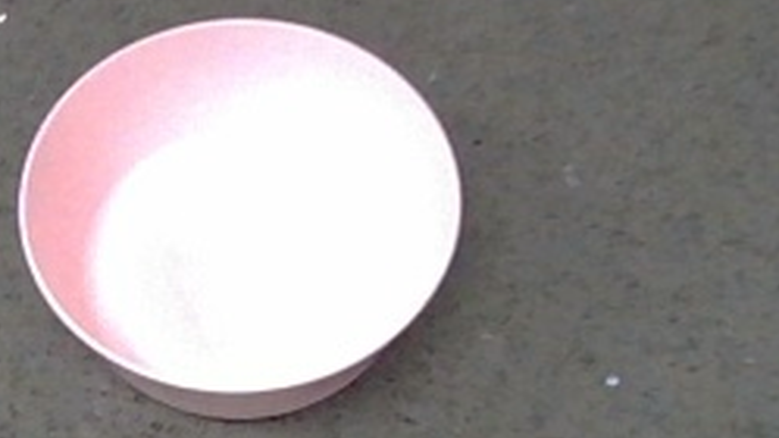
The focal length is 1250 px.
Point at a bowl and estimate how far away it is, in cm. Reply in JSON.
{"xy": [239, 189], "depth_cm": 39.4}
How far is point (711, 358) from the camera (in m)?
0.36
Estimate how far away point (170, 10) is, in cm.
44.4
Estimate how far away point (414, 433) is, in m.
0.35
